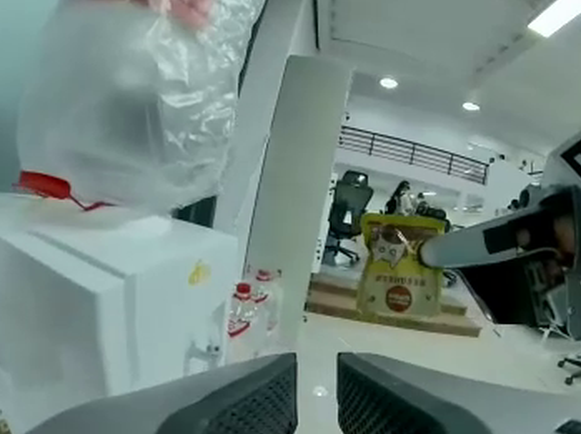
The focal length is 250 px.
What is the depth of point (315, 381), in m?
1.404
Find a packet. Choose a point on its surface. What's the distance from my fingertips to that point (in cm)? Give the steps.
Where the fingertips would meet: pixel (336, 349), depth: about 11.0 cm
Packet: pixel (400, 271), depth: about 21.7 cm
Forward = object depth - fingertip depth = 21.7 - 11.0 = 10.7 cm
Right of the fingertips: about 6.5 cm
Down from the fingertips: about -2.0 cm
Distance = sqrt(forward^2 + right^2 + down^2) = sqrt(10.7^2 + 6.5^2 + (-2.0)^2) = 12.7 cm
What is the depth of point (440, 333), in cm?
253.4
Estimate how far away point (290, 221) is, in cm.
160.4
